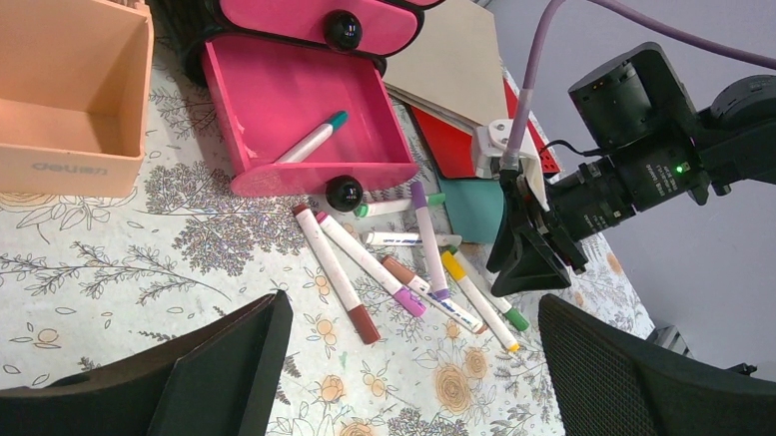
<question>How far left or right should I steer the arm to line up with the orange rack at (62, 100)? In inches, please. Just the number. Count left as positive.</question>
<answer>8.4</answer>
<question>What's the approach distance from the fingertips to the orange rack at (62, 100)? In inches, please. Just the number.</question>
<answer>5.9</answer>
